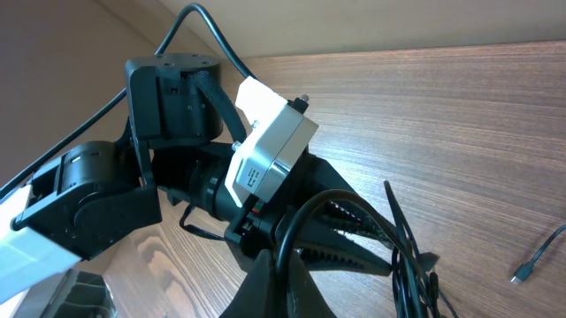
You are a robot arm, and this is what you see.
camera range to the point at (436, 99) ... 44.5 cm
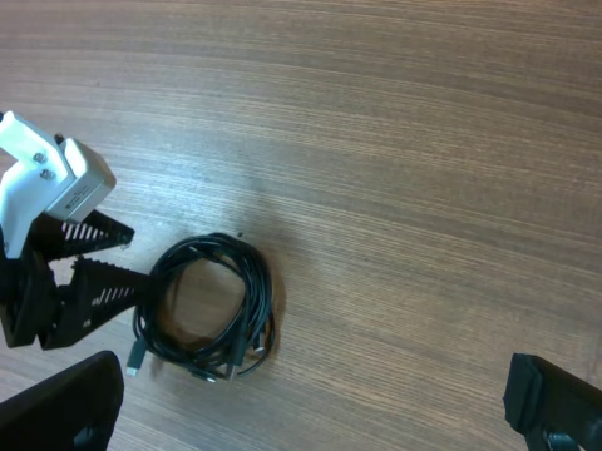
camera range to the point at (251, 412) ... 34.8 cm
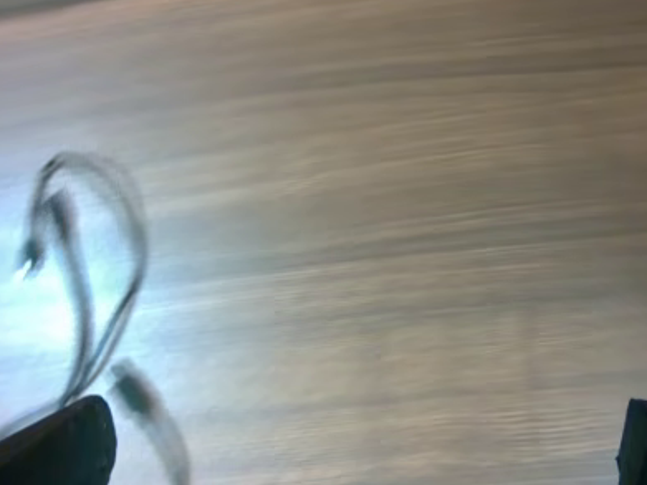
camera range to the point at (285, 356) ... 38.8 cm
